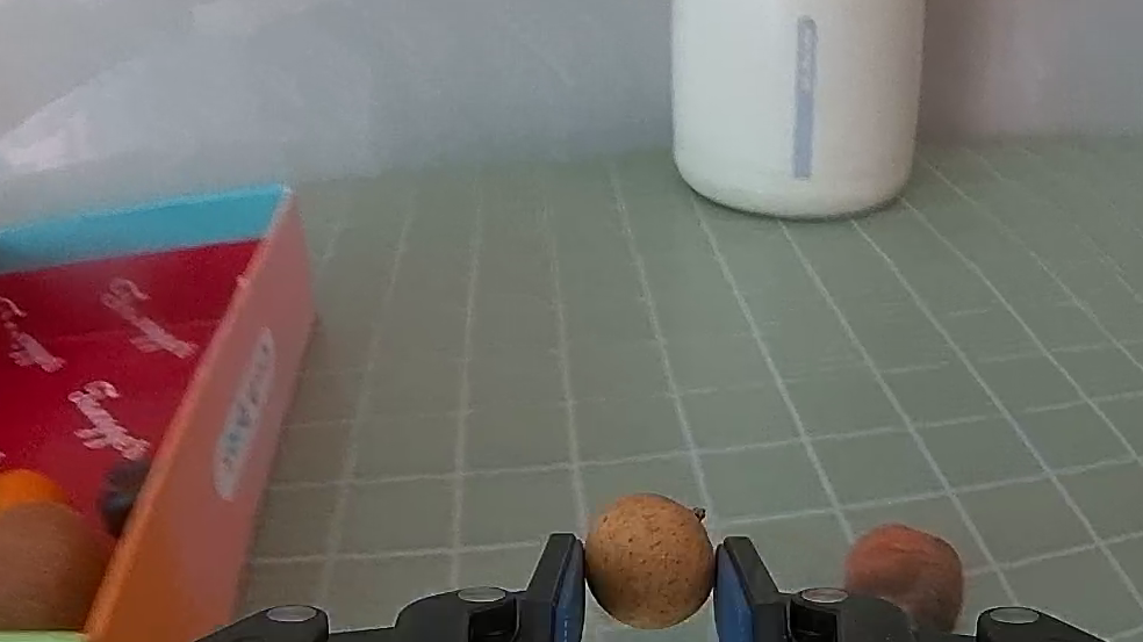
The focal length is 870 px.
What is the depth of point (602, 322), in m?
0.35
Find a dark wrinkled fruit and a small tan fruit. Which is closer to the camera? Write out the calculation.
Dark wrinkled fruit: at (119, 482), depth: about 21.2 cm
Small tan fruit: at (648, 545), depth: about 13.1 cm
Depths: 13.1 < 21.2
Closer to the camera: small tan fruit
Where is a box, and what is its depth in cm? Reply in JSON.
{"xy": [67, 346], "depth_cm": 33.1}
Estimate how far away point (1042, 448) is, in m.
0.27
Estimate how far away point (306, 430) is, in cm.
28.8
